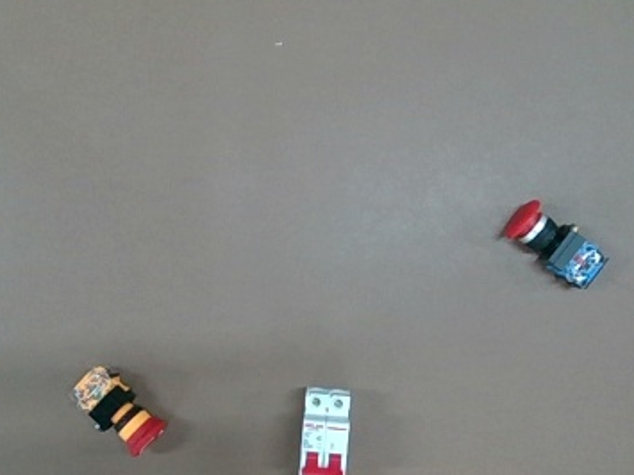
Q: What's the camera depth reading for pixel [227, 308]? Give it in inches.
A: 23 inches
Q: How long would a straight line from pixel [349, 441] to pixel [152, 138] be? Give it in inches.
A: 12 inches
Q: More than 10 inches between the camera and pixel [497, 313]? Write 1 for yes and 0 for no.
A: 1
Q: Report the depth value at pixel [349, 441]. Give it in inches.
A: 23 inches
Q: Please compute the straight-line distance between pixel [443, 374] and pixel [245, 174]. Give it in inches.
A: 9 inches
